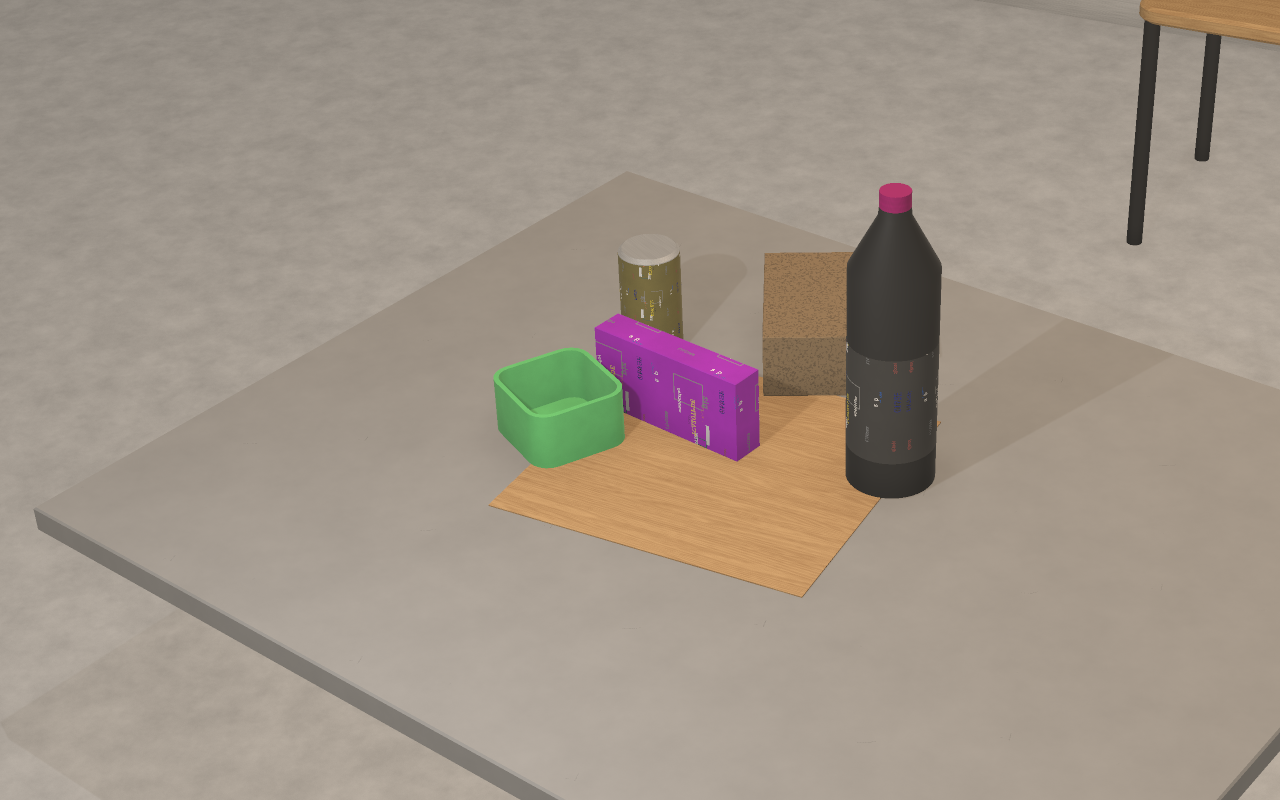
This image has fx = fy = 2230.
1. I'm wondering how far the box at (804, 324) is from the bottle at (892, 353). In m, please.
roughly 0.25 m
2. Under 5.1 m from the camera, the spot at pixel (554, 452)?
yes
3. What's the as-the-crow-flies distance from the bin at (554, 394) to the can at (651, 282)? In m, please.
roughly 0.16 m
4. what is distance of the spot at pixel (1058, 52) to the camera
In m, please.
roughly 4.80 m
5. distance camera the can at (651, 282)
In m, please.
roughly 2.35 m
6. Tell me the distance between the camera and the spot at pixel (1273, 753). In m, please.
roughly 1.86 m
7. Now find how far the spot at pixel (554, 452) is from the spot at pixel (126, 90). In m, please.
roughly 2.90 m
